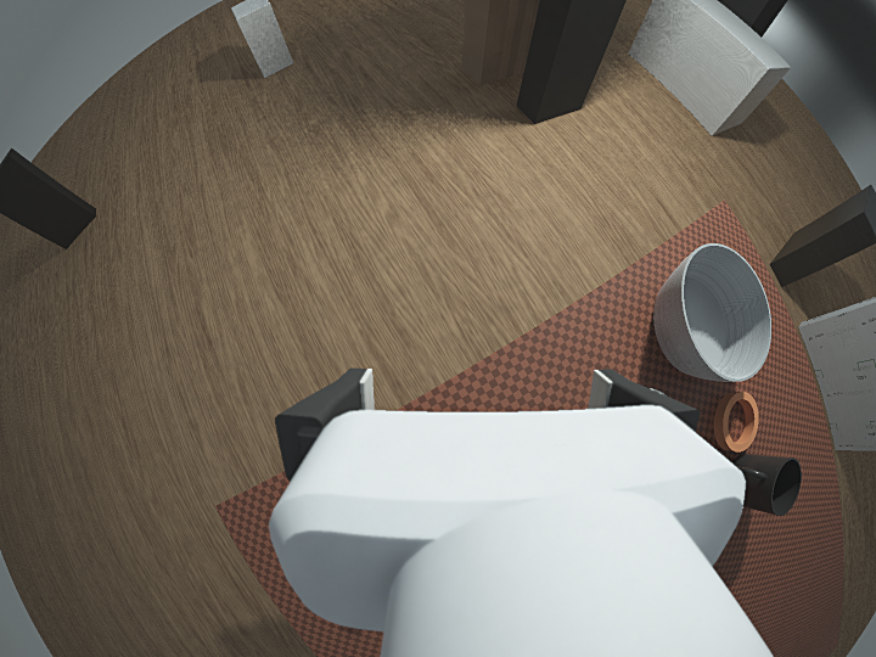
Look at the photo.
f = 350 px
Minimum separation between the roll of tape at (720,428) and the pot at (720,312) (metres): 0.05
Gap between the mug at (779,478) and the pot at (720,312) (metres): 0.14
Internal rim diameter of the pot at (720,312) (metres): 0.20
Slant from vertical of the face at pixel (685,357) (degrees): 9
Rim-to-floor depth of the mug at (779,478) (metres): 0.11
